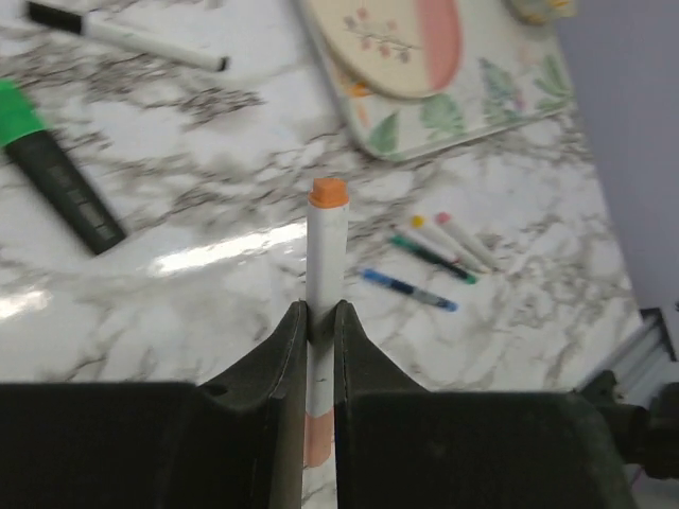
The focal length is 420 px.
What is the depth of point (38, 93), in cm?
24.6
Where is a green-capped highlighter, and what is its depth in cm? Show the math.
Pixel: (53, 171)
Edge pixels: (30, 183), (66, 156)
Apparent size = √((66 - 30)² + (183 - 156)²) = 45 px
True size ≈ 2.4 cm
Depth = focal length · true size / apparent size = 420 · 2.4 / 45 = 22.4 cm
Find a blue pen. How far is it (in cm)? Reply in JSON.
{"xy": [410, 287], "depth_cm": 37.7}
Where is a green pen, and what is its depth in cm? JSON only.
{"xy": [430, 259], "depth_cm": 39.9}
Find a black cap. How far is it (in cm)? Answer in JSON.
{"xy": [55, 17], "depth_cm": 25.2}
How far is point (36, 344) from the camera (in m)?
0.225
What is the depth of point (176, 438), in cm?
4.1
